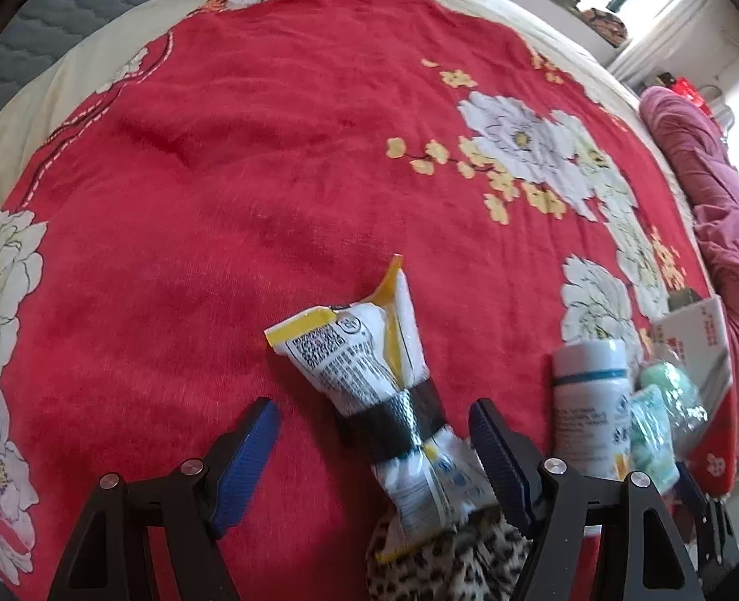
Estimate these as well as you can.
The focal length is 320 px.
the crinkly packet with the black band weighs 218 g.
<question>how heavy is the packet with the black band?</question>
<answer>218 g</answer>
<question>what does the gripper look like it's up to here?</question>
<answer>picking up the crinkly packet</answer>
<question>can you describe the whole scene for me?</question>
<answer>a black gripper is open over a red cloth with big white flowers and small yellow ones. between its fingers is a crinkly white and yellow packet with a black band around it, next to some leopard-print fabric. on the right there's a white container and a few other small items, with a bunched-up pink cloth further back.</answer>
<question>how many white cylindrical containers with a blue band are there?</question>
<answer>there's one, over on the right side.</answer>
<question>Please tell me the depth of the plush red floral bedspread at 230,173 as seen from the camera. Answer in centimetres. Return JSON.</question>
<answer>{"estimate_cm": 14.6}</answer>
